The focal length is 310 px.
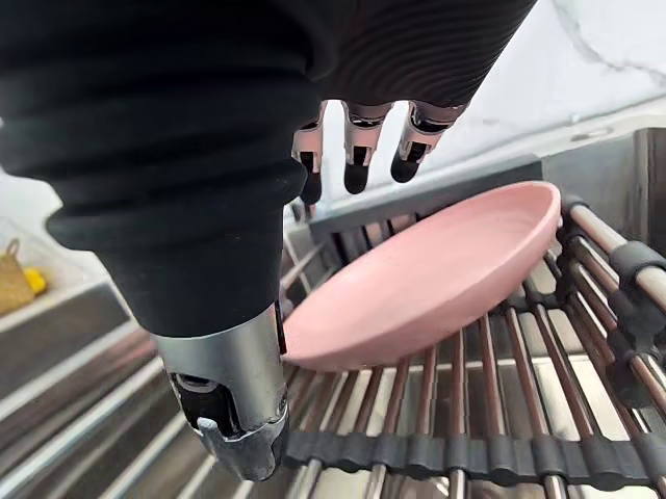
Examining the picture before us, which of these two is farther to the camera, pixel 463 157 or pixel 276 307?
pixel 463 157

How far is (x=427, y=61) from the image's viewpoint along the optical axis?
71 mm

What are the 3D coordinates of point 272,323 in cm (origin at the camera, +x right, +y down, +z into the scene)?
(-1.1, 1.3, 6.7)

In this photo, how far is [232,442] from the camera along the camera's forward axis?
0.222 feet

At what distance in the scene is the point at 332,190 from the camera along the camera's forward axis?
1.598ft

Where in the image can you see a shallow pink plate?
(437, 274)

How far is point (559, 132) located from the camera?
1.200 ft

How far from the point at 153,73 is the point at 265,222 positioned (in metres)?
0.025

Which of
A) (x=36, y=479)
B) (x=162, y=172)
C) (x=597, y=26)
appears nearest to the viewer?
(x=162, y=172)

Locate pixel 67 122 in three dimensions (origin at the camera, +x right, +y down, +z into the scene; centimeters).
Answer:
(-3.1, -1.7, 3.8)

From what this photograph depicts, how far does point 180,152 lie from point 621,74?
0.485 metres

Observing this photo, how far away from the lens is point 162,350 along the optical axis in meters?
0.061

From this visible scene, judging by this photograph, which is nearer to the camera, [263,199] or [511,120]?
[263,199]

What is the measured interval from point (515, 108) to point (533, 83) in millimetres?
29

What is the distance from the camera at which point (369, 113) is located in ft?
0.419

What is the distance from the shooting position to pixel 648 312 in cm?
10.0

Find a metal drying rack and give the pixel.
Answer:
(500, 399)

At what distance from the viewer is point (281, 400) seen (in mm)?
73
